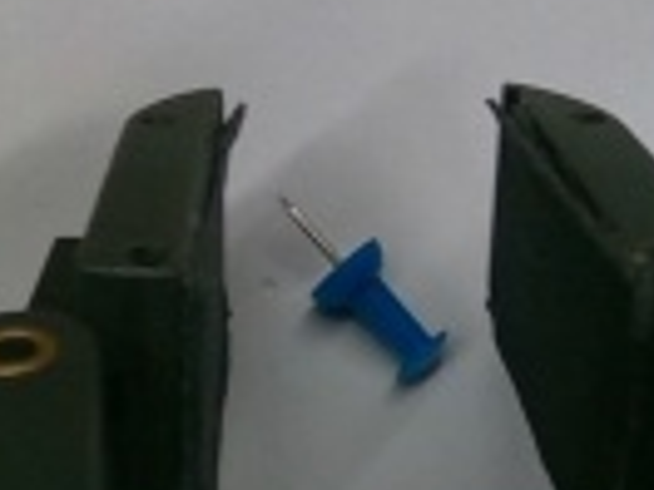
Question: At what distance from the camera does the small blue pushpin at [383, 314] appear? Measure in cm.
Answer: Approximately 11.3 cm.

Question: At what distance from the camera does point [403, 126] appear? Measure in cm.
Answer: Approximately 12.6 cm.

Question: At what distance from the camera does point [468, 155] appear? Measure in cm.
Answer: Approximately 12.6 cm.

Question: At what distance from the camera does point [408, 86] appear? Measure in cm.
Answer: Approximately 12.9 cm.

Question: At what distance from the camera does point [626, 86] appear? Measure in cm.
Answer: Approximately 13.3 cm.

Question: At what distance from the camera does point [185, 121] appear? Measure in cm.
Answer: Approximately 9.3 cm.

